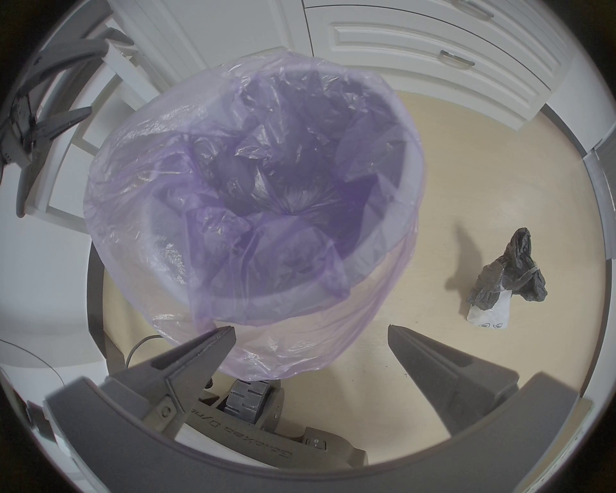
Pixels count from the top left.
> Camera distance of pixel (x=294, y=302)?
Estimated at 3.0 in.
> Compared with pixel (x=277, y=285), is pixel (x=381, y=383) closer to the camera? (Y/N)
N
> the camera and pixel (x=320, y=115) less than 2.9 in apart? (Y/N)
N
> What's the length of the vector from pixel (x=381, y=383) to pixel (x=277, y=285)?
Roughly 13.3 in in a straight line.
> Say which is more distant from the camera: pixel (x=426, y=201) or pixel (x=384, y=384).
Looks like pixel (x=426, y=201).
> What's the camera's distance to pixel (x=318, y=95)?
Estimated at 4.7 in.
